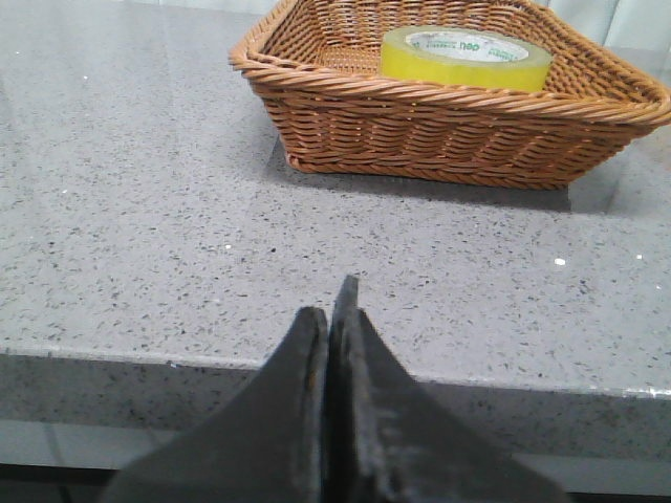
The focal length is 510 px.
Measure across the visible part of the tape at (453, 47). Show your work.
Real span: about 10.5 cm
Edges: (381, 49), (548, 66)
Span in the image = sqrt((548 - 381)^2 + (66 - 49)^2) = 168 px
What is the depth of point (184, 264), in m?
0.226
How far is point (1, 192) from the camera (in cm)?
26.5
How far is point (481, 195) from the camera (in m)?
0.304
